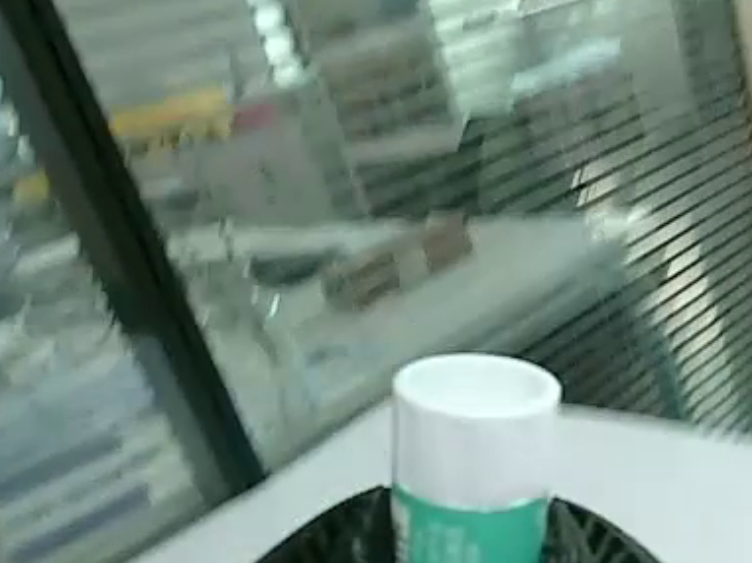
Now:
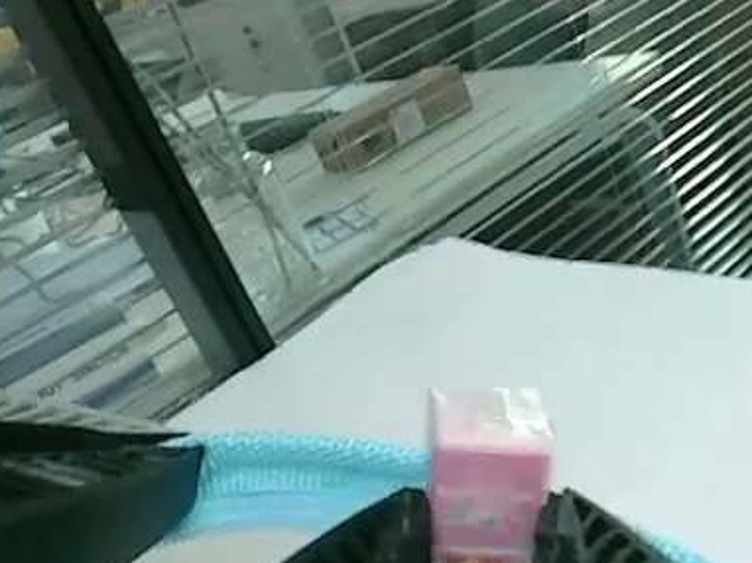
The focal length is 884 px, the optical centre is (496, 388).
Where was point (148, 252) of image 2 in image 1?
[151, 381]
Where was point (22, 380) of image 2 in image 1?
[15, 503]
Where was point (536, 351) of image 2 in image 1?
hidden
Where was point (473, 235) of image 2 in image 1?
hidden
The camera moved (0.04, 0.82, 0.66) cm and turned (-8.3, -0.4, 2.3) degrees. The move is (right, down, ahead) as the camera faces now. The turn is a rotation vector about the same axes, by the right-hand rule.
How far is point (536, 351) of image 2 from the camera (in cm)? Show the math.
Same point in image 1: hidden, so can't triangulate
Estimated depth ≈ 50.2 cm
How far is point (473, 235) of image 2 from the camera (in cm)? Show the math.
Same point in image 1: hidden, so can't triangulate
Estimated depth ≈ 85.4 cm
